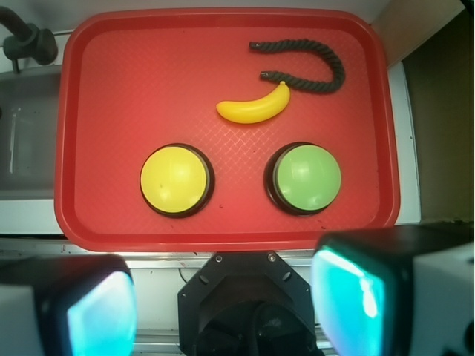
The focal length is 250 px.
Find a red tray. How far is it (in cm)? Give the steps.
Position in the image: (134, 81)
Endpoints: (58, 130), (393, 130)
Span in the image = 393 - 58 = 335 px
Real span ~ 41.4 cm
Depth = focal length * real span / span in the image = 250 * 41.4 / 335 = 30.9 cm
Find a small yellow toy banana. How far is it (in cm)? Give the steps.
Position in the image: (255, 108)
Endpoints: (224, 117), (290, 95)
Span in the image = sqrt((290 - 224)**2 + (117 - 95)**2) = 70 px
Real span ~ 8.5 cm
Depth = focal length * real span / span in the image = 250 * 8.5 / 70 = 30.4 cm
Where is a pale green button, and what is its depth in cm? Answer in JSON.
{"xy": [304, 179], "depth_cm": 26.2}
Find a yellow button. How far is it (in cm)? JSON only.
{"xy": [174, 180], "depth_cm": 26.1}
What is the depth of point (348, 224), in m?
0.295
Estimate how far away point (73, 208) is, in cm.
29.1
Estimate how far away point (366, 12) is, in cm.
30.3
